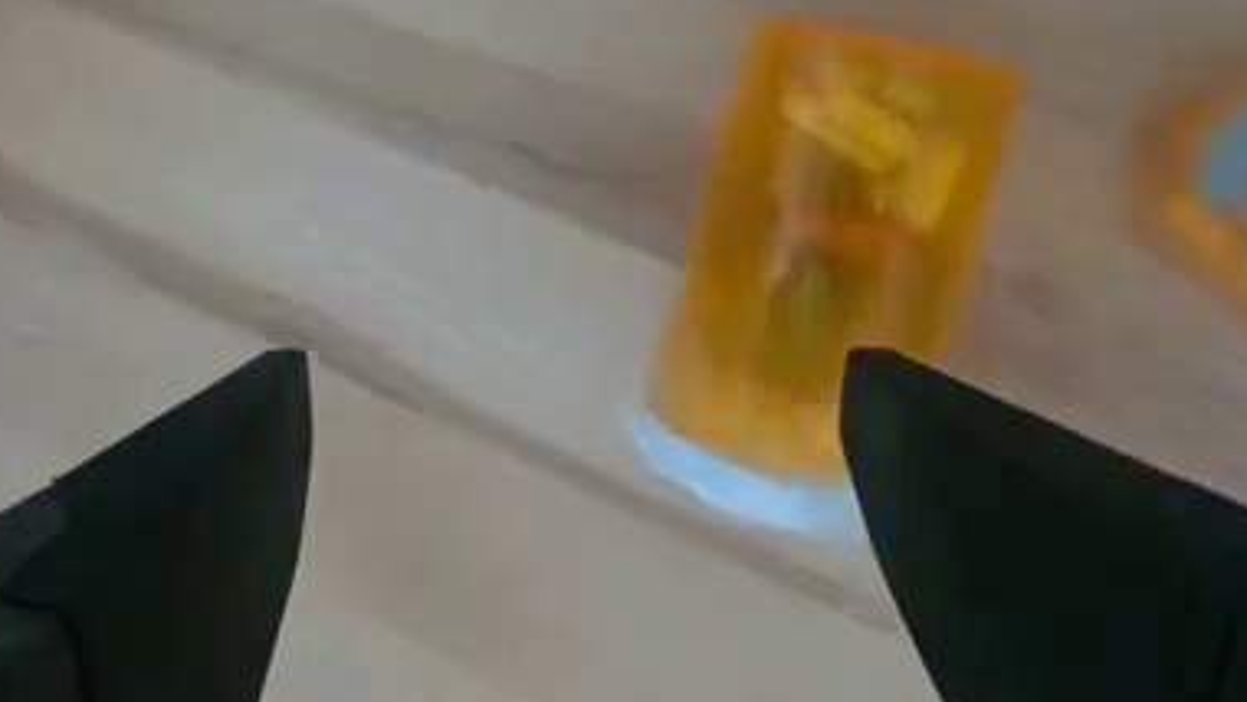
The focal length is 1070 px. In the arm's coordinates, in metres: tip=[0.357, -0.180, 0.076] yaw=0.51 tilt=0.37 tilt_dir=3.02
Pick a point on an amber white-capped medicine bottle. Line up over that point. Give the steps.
Amber white-capped medicine bottle: at (864, 126)
Spot straight below the gripper: (685, 266)
Error right in the image ≈ 0.029 m
Error up in the image ≈ 0.026 m
Image right, in the arm's axes = (cos(yaw), sin(yaw)) = (cos(0.51), sin(0.51)) = (0.873, 0.488)
Image up, in the arm's axes = (-sin(yaw), cos(yaw)) = (-0.488, 0.873)
Move = error right · image right + error up · image up = 0.029 · (0.873, 0.488) + 0.026 · (-0.488, 0.873) = (0.013, 0.037) m
New position = tip + move = (0.357, -0.180) + (0.013, 0.037) = (0.370, -0.143) m
Distance to move = √(0.013² + 0.037²) = 0.039 m
Lined up to begin with (within 0.02 m)? 0.039 ≥ 0.02, so no
